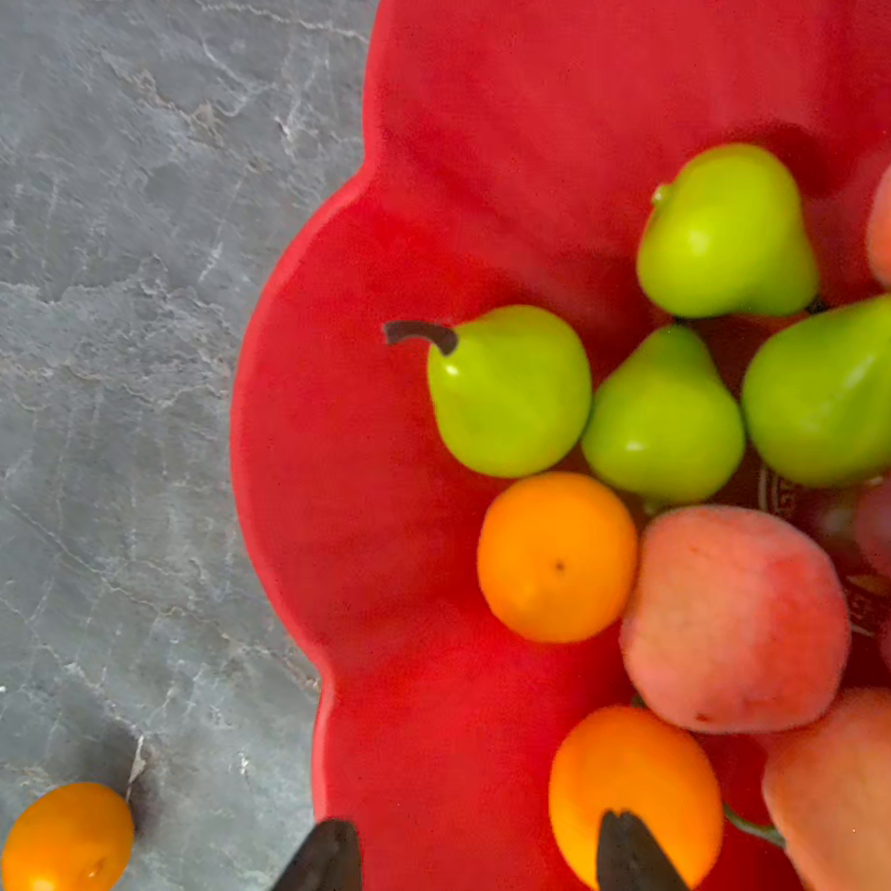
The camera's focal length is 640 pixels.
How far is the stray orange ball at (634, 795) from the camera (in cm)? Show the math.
Physical size ≈ 3.1 cm
Edge pixels: (549, 797), (720, 795)
Size in the image = √((720 - 549)² + (797 - 795)²) = 171 px
Distance from the camera = focal length · physical size / size in the image = 640 · 3.1 / 171 = 11.6 cm
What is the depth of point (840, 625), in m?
0.11
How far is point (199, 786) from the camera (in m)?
0.19
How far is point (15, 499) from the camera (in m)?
0.21
